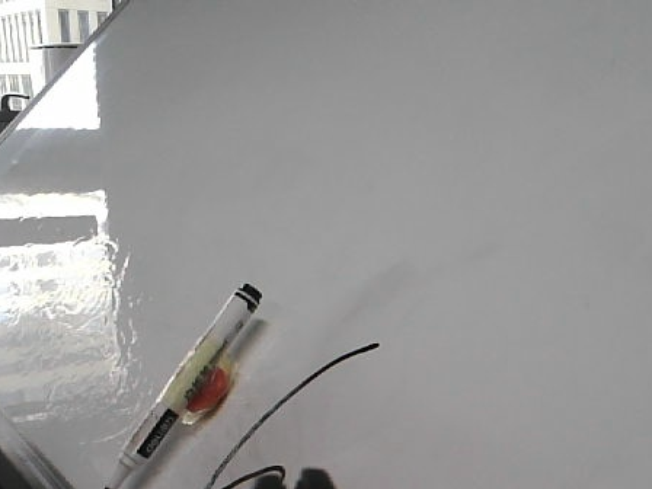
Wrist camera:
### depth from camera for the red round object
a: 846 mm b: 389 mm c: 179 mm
b

